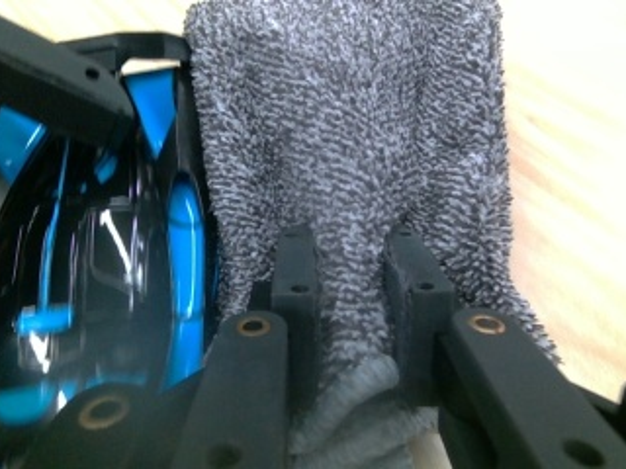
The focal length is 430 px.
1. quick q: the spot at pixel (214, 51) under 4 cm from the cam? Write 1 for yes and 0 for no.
0
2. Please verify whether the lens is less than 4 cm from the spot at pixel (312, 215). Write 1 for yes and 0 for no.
0
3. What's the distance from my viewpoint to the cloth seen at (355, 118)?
~9.1 cm
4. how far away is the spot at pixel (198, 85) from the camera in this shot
~10.0 cm
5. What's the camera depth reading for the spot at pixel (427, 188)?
~9.2 cm
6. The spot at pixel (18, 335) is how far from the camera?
~9.0 cm
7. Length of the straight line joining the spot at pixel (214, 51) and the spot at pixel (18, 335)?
~7.7 cm
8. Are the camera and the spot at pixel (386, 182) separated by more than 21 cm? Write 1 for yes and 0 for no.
0
